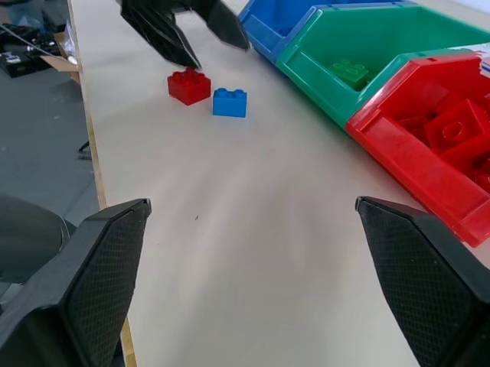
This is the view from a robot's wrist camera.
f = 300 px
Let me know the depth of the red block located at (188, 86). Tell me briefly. 11.5 in.
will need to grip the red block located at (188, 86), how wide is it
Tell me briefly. Best guess: 1.8 in.
